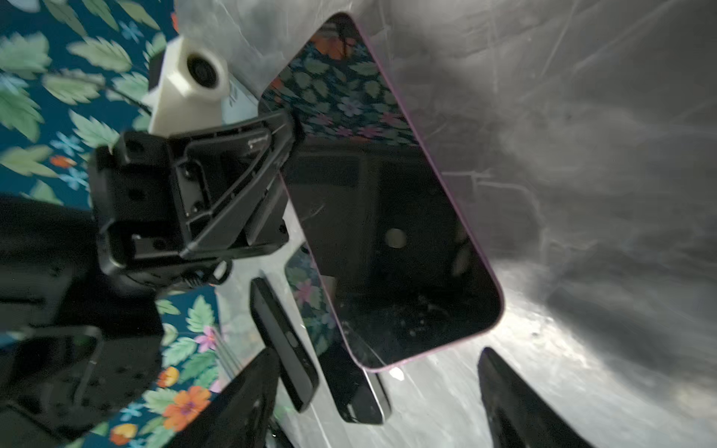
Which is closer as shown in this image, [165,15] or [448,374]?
[448,374]

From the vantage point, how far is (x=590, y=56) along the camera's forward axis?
9.0cm

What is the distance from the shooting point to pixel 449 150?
12.9 centimetres

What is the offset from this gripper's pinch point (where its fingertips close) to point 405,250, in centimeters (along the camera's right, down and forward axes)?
(1.4, -3.8, 0.9)

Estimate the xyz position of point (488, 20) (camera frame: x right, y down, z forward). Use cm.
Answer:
(5.0, -8.0, 11.0)

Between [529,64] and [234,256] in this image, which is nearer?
[529,64]

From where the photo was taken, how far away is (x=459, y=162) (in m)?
0.13

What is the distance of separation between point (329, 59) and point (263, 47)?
171mm

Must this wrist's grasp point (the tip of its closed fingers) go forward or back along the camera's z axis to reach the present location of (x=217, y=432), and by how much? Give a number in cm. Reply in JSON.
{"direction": "back", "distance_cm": 3.3}

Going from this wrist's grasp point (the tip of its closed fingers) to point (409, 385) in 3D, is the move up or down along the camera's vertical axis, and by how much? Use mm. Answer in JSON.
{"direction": "down", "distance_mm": 58}

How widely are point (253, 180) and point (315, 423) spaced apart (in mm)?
282

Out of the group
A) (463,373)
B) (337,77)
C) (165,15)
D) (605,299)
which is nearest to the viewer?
(605,299)

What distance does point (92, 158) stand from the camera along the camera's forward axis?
125mm

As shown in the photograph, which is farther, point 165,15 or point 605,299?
point 165,15

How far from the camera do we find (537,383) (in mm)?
116

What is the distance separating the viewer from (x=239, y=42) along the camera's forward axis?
0.911 feet

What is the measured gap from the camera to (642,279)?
88 millimetres

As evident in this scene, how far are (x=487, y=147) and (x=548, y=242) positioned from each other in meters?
0.05

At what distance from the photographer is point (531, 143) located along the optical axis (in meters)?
0.10

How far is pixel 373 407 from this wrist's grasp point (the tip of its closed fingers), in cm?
13.3

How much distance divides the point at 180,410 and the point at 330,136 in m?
0.77

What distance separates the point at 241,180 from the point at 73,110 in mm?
555

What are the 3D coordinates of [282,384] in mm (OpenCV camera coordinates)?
(-120, 207, 333)

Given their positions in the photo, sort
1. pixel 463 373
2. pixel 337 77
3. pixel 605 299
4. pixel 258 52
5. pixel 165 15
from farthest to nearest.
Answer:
1. pixel 165 15
2. pixel 258 52
3. pixel 463 373
4. pixel 337 77
5. pixel 605 299

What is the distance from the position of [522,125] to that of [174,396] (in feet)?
2.63

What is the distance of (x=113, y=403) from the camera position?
180mm

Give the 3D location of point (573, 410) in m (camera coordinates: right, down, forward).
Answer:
(0.086, 0.078, 0.108)
